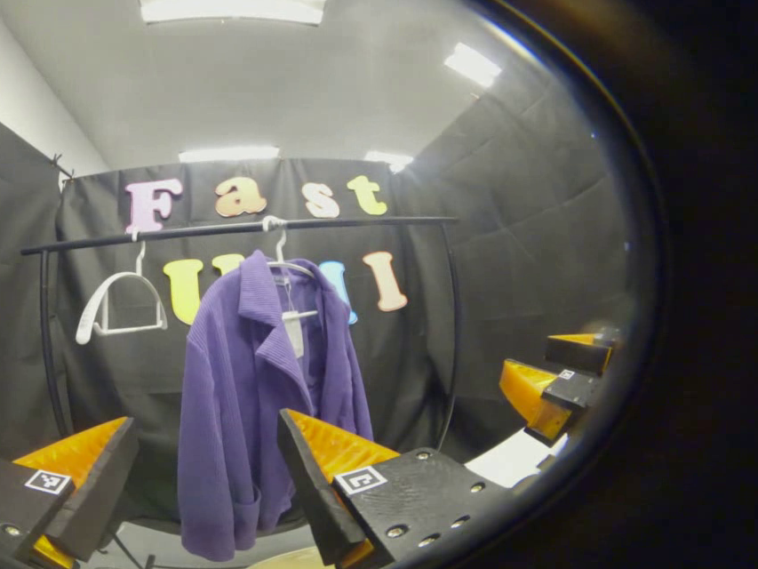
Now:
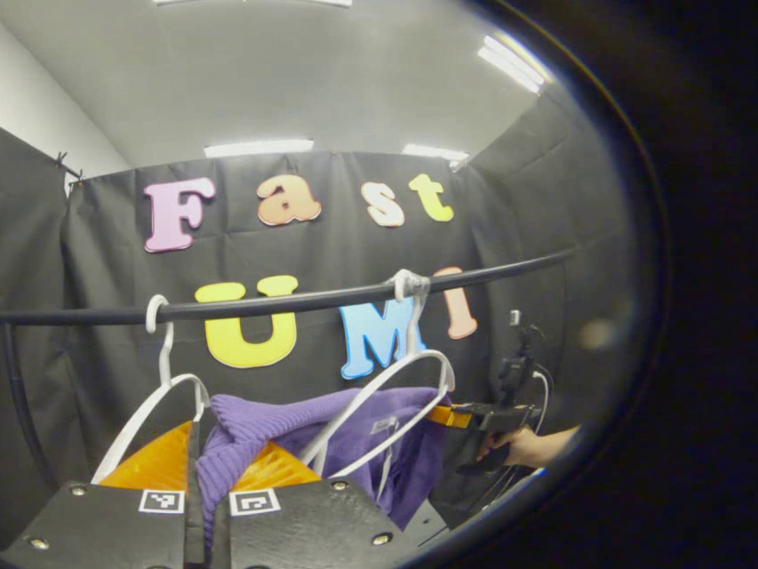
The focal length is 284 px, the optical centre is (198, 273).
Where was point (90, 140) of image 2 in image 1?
[80, 147]
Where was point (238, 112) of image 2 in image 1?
[211, 121]
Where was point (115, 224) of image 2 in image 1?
[101, 214]
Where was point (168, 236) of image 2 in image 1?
[143, 223]
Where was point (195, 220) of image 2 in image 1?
[165, 212]
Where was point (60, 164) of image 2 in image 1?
[56, 164]
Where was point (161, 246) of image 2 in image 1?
[137, 231]
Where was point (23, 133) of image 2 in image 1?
[23, 135]
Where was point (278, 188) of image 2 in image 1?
[233, 188]
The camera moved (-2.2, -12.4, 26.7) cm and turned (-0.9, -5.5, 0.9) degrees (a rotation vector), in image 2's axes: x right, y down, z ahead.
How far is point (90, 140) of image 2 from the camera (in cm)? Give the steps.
Same point in image 1: (80, 147)
Lens distortion: too large to triangulate
Depth by eye ≈ 204.8 cm
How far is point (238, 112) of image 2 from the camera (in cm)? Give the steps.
Same point in image 1: (211, 121)
Lens distortion: too large to triangulate
Depth by eye ≈ 219.1 cm
